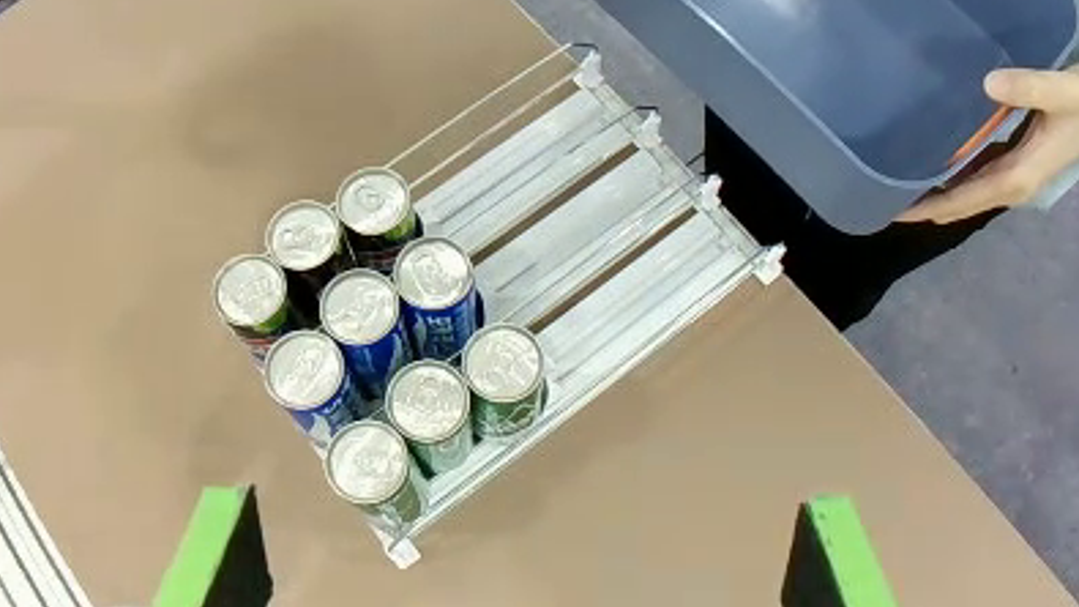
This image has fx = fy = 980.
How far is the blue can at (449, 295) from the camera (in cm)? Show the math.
Real size: about 4.5 cm
Edges: (406, 307), (474, 289)
Size in the image = sqrt((474 - 406)^2 + (307 - 289)^2) = 70 px
Depth = focal length * real size / size in the image = 980 * 4.5 / 70 = 63.0 cm
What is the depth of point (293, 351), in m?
0.61
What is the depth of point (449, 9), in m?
0.89
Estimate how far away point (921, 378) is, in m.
1.68
